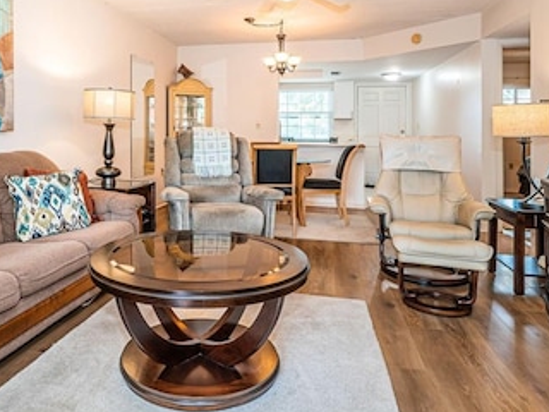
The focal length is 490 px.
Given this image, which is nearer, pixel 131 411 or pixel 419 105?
pixel 131 411

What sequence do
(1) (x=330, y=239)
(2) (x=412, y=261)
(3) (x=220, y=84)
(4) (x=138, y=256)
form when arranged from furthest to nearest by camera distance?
(3) (x=220, y=84) > (1) (x=330, y=239) > (2) (x=412, y=261) > (4) (x=138, y=256)

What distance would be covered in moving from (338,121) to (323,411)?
8.86m

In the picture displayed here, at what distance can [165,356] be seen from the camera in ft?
6.80

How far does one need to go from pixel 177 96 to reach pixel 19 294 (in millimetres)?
5324

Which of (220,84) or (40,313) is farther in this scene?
(220,84)

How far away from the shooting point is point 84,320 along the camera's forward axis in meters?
2.76

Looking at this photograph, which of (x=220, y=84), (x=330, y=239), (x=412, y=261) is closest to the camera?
(x=412, y=261)

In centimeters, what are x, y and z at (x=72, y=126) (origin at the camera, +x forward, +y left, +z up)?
(425, 187, 74)

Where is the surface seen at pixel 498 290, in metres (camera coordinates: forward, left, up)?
(3.78, -1.57, -0.61)

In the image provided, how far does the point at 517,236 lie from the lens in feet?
12.0

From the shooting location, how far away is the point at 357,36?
23.6 feet

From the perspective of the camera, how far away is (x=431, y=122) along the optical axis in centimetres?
860

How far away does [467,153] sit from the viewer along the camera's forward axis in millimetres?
6451

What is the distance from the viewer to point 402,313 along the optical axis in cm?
321

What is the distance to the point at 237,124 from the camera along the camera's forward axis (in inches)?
294

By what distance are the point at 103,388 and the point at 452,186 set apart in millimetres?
3022

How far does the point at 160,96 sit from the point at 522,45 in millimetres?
4528

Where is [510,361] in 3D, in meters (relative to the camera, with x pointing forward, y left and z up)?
(2.60, -1.13, -0.76)

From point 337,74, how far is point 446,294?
6.19 meters

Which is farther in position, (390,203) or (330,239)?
(330,239)

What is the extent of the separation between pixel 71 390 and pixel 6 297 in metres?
0.51

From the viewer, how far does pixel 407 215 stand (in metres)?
4.02
